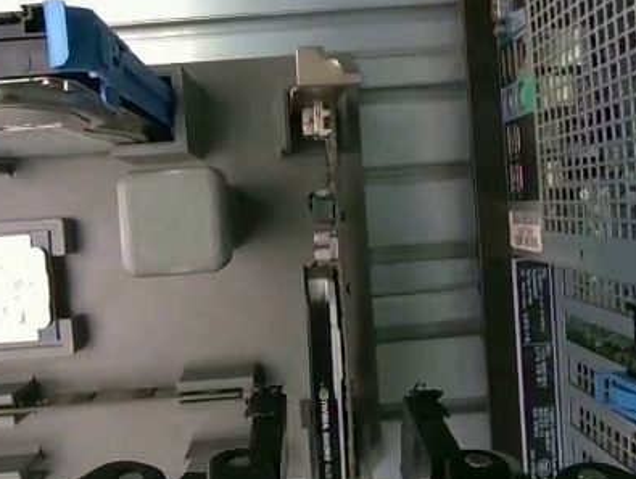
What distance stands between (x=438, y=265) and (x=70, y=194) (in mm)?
183

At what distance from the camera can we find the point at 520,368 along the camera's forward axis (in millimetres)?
304

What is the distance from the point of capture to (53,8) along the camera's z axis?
0.145 meters

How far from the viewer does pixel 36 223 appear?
295 millimetres

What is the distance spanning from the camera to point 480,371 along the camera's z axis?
0.318 metres

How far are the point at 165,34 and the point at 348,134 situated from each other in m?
0.103

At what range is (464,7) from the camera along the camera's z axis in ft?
0.968

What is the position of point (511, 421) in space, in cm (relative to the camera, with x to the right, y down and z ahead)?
(9.3, 8.8, 30.7)

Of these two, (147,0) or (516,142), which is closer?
(516,142)

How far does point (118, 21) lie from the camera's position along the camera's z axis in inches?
12.12

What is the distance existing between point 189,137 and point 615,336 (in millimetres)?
189

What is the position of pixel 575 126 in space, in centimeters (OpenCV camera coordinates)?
(9.3, -4.1, 22.7)

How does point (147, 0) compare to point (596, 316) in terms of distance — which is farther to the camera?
point (147, 0)

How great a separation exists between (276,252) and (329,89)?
125 millimetres

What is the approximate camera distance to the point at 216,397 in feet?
0.942

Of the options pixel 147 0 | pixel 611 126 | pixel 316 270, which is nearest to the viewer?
pixel 611 126

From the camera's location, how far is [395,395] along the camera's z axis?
0.320m

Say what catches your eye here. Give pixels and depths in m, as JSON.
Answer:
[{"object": "gpu", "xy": [326, 313], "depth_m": 0.236}, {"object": "square silver processor", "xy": [4, 286], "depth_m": 0.290}, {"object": "blue bracket", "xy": [103, 74], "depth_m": 0.167}, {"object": "grey moulded parts tray", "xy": [121, 329], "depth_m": 0.308}]
